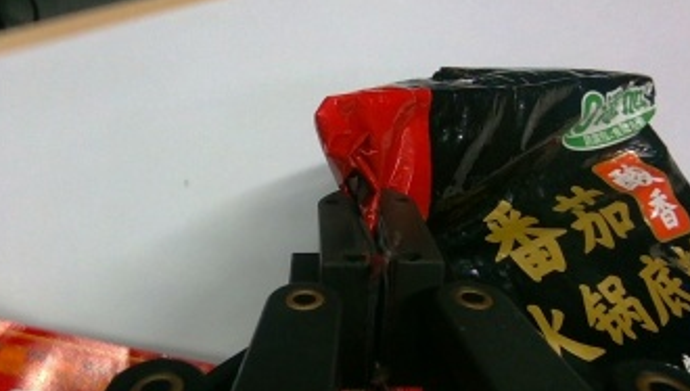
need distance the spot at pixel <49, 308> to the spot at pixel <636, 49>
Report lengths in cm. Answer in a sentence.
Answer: The 3D distance between the spot at pixel <49, 308> and the spot at pixel <636, 49> comes to 31.7 centimeters.
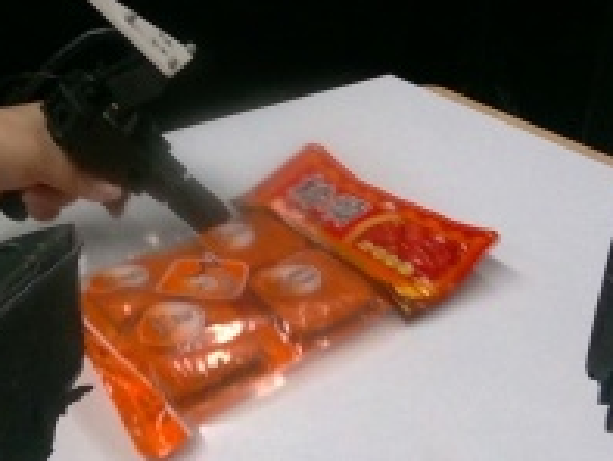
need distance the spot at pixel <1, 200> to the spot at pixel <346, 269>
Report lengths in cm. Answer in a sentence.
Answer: The 3D distance between the spot at pixel <1, 200> and the spot at pixel <346, 269> comes to 23.4 centimeters.
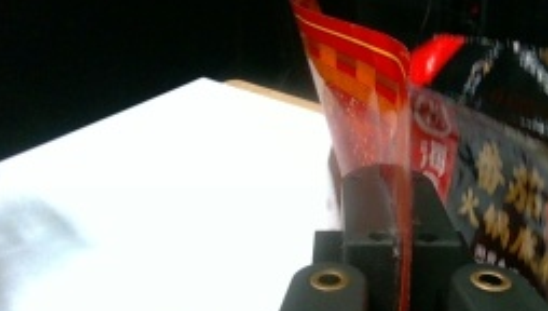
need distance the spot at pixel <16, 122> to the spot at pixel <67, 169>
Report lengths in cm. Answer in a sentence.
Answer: The 3D distance between the spot at pixel <16, 122> and the spot at pixel <67, 169> comes to 77.0 centimeters.
